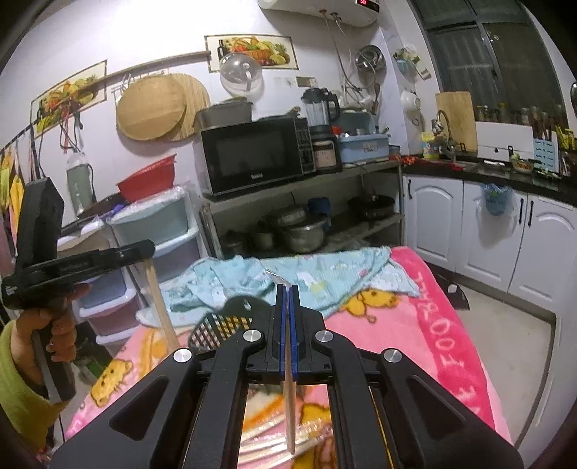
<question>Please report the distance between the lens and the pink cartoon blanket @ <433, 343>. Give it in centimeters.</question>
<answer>~31.3 centimeters</answer>
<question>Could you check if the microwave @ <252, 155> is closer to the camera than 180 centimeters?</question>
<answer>Yep</answer>
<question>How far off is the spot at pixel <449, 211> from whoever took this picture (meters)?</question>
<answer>~1.045 meters</answer>
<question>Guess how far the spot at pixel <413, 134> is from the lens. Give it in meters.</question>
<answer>~1.408 meters</answer>
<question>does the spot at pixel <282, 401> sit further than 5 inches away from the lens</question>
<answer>Yep</answer>
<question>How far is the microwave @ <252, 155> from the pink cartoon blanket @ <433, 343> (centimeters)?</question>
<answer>~83.1 centimeters</answer>
